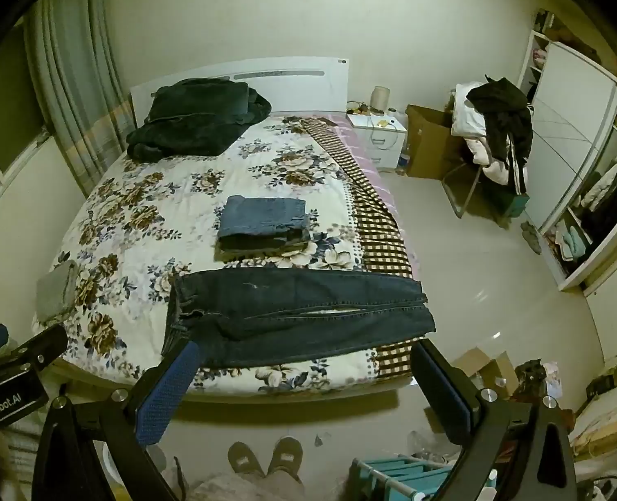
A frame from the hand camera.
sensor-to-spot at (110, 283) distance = 78.4 cm
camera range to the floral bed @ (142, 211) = 103.4 cm
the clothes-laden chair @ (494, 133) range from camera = 127.3 cm
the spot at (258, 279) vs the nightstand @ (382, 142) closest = The spot at (258, 279)
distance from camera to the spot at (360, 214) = 102.7 cm
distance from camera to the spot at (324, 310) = 78.1 cm
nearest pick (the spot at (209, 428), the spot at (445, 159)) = The spot at (209, 428)
